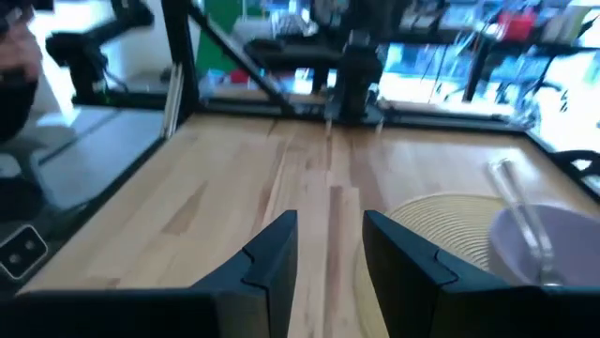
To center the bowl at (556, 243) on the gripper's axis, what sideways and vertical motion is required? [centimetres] It's 26.3 centimetres right and 13.5 centimetres down.
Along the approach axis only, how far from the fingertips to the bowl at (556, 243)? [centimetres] About 18.5 centimetres, forward only.
